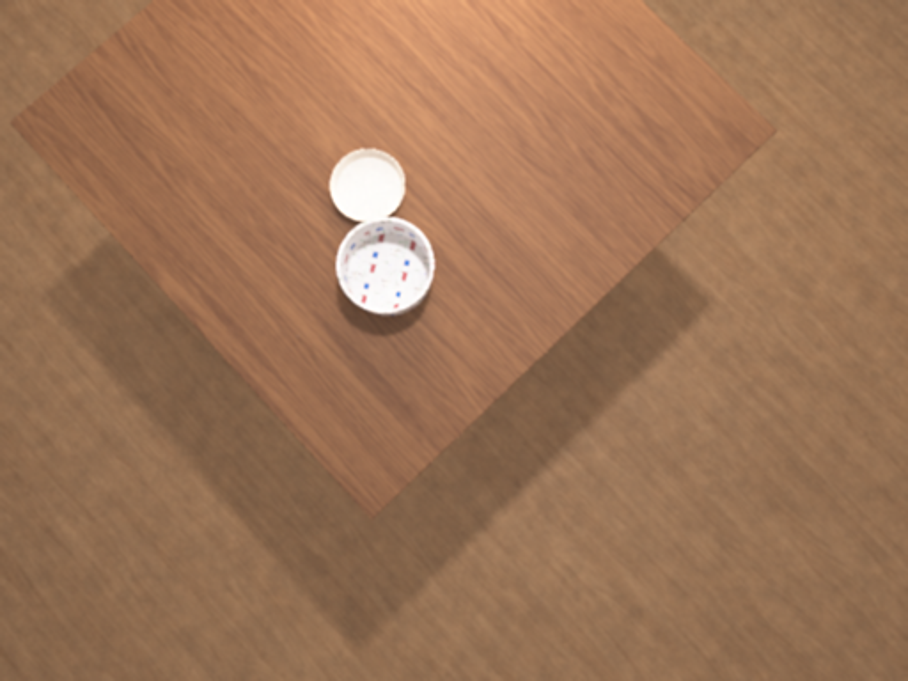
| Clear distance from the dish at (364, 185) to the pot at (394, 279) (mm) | 17 |
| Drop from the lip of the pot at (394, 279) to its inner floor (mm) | 69 |
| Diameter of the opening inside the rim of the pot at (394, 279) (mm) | 167 |
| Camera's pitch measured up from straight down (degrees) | 6 |
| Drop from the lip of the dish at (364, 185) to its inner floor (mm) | 20 |
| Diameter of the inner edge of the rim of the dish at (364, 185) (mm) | 140 |
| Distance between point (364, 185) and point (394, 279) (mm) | 198 |
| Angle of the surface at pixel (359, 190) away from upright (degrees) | 90 |
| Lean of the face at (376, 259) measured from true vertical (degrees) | 90 |
